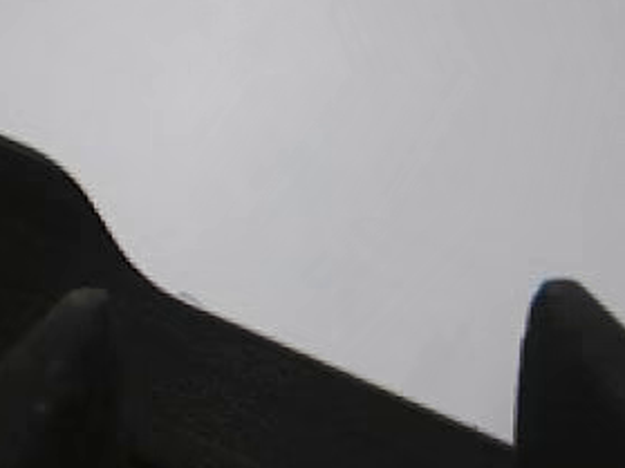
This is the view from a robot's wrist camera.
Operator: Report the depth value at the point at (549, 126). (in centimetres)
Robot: It's about 32.6 centimetres away.
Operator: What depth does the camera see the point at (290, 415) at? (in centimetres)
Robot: 103.0 centimetres.
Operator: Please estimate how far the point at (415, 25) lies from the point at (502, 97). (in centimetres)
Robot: They're about 3.5 centimetres apart.
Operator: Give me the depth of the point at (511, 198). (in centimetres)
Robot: Close to 32.2 centimetres.
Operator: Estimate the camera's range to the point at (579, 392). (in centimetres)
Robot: It's roughly 9.9 centimetres from the lens.
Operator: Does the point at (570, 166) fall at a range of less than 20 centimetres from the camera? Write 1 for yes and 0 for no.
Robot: 0
